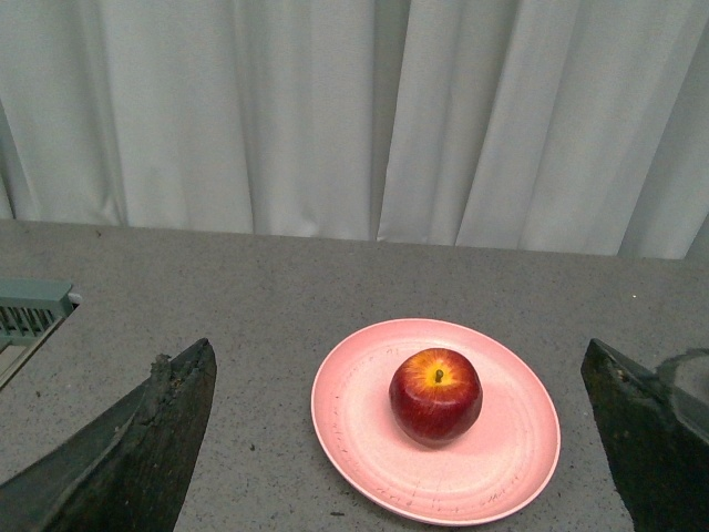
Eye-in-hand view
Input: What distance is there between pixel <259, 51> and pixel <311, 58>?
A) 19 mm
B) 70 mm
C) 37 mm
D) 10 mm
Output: B
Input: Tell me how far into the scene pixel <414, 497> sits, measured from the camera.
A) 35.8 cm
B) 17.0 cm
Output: A
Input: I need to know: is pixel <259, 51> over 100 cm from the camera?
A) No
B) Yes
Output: A
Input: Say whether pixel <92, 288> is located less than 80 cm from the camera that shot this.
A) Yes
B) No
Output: A
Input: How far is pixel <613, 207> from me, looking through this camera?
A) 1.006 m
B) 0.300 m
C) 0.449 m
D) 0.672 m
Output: D
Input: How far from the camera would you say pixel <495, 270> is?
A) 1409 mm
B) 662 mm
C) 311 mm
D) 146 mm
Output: B
